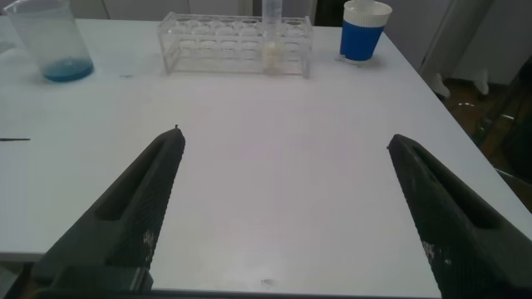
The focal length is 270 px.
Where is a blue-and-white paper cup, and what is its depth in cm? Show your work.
Location: (366, 15)
Endpoints: (342, 29), (381, 33)
Apparent size = √((381 - 342)² + (33 - 29)²) = 39 px
Actual size ≈ 6.3 cm
Depth = focal length × actual size / apparent size = 270 × 6.3 / 39 = 43.6 cm
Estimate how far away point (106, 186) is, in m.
0.28
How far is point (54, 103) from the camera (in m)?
0.38
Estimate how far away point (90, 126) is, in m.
0.34
